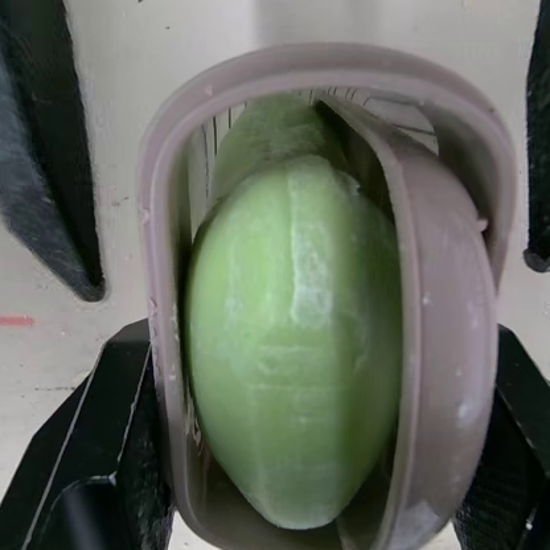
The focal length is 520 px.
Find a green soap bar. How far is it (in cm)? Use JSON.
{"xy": [294, 303], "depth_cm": 5.3}
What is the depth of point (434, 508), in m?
0.060
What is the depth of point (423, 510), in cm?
6.0
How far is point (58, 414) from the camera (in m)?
0.065
